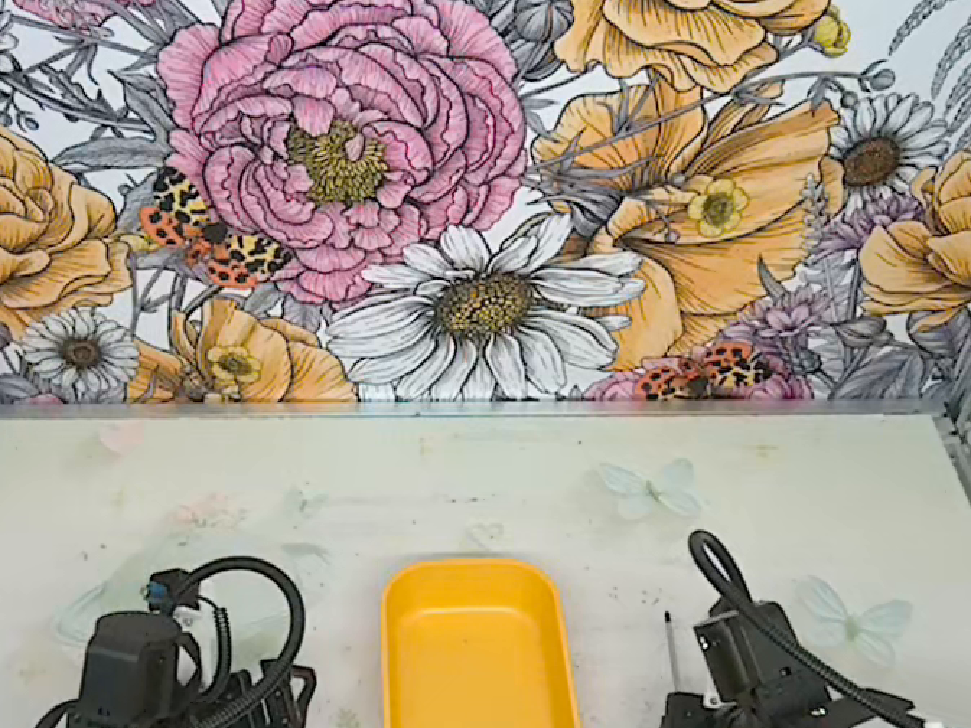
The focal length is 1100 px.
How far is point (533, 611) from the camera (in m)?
1.049
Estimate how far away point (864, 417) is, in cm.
124.6
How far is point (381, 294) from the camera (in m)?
1.163
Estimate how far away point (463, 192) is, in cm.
106.9
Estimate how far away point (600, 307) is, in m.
1.179
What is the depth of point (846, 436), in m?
1.227
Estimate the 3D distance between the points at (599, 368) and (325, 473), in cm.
33.5
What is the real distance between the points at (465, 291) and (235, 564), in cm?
50.3
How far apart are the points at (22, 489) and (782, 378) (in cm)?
85.5
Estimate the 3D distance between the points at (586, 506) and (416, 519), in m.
0.182
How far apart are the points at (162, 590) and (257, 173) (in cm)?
45.7
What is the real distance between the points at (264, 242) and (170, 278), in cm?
11.2
